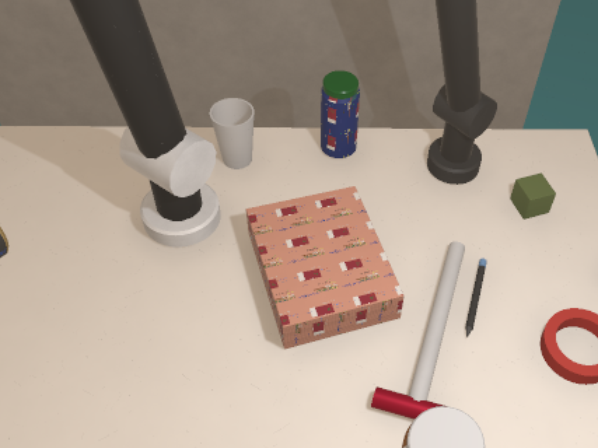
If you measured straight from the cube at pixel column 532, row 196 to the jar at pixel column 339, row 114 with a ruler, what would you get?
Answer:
The distance of the cube at pixel column 532, row 196 from the jar at pixel column 339, row 114 is about 333mm.
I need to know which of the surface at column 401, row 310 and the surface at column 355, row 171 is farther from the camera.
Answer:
Looking at the surface at column 401, row 310 and the surface at column 355, row 171, the one further back is the surface at column 355, row 171.
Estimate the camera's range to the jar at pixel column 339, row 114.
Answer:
In camera coordinates, the jar at pixel column 339, row 114 has a depth of 1134mm.
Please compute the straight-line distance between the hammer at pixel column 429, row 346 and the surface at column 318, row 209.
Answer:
The distance separating the hammer at pixel column 429, row 346 and the surface at column 318, row 209 is roughly 265mm.
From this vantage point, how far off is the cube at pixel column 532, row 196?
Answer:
The depth of the cube at pixel column 532, row 196 is 1090mm.
